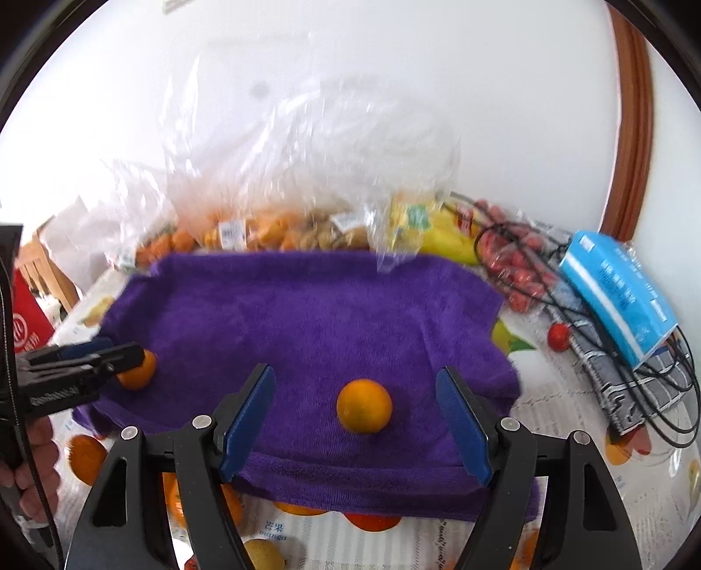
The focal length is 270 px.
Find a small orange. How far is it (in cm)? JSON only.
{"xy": [363, 404], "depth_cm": 14.4}
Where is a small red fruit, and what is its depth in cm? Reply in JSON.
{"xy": [558, 335], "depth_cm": 19.2}
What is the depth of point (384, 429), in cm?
15.7
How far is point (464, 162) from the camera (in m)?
0.350
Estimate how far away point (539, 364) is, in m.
0.186
